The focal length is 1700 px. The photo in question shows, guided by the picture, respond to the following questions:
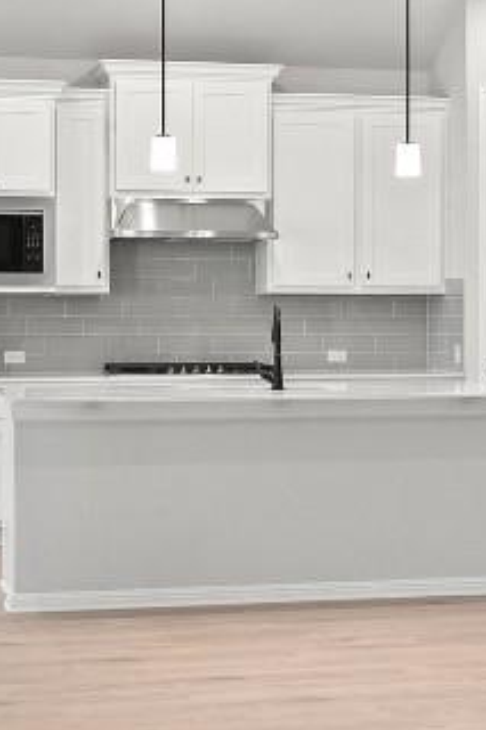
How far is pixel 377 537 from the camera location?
710 centimetres

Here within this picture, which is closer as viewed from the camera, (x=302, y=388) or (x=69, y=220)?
(x=302, y=388)

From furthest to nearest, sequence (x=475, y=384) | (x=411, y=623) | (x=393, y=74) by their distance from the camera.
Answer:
(x=393, y=74), (x=475, y=384), (x=411, y=623)

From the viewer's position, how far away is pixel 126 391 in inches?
286

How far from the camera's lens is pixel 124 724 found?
16.6ft

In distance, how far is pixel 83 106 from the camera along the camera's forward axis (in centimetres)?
908

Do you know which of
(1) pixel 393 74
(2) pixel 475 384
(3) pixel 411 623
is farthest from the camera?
(1) pixel 393 74

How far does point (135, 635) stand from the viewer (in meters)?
6.41

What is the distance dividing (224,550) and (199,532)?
0.43ft

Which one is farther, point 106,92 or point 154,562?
point 106,92

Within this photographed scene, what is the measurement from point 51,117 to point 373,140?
1.82 m

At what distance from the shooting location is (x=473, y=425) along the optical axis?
23.5ft

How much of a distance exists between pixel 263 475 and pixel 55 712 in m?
2.00

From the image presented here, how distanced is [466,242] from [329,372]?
3.81 feet

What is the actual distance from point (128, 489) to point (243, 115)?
9.97 feet

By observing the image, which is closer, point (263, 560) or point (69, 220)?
point (263, 560)

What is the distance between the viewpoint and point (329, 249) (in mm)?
9454

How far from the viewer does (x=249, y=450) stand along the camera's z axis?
6970 mm

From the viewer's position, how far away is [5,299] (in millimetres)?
9431

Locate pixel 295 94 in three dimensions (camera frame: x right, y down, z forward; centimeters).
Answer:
(29, -150, 941)

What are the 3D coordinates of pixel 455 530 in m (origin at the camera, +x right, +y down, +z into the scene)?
(0.89, 0.70, 7.17)

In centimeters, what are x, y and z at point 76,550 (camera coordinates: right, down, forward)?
(-67, 74, 686)

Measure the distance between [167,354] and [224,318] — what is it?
395 millimetres
